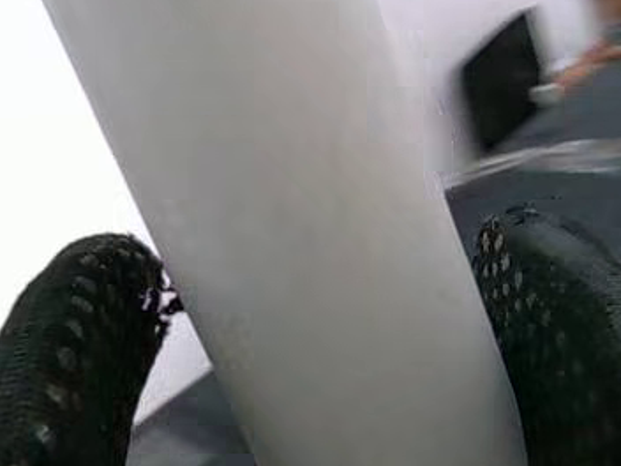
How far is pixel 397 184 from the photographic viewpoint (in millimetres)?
71

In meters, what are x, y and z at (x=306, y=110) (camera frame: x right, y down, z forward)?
(0.000, -0.012, 0.067)

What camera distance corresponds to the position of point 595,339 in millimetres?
69

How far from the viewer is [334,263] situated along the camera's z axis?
72 millimetres

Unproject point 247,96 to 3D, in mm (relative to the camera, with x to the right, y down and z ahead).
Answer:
(-6, -13, 66)

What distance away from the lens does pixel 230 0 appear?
0.210 feet

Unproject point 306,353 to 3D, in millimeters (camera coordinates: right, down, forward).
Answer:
(-1, 12, 75)

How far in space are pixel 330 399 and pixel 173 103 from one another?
35 mm

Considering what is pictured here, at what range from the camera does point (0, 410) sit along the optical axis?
6.0 cm

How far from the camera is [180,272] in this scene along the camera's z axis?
7.6 centimetres

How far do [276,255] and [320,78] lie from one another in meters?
0.02

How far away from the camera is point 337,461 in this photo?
0.259 ft

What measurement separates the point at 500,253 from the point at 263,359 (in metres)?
0.03

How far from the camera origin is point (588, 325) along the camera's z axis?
71 millimetres

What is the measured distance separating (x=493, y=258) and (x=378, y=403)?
23 mm

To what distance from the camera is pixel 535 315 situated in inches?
3.09
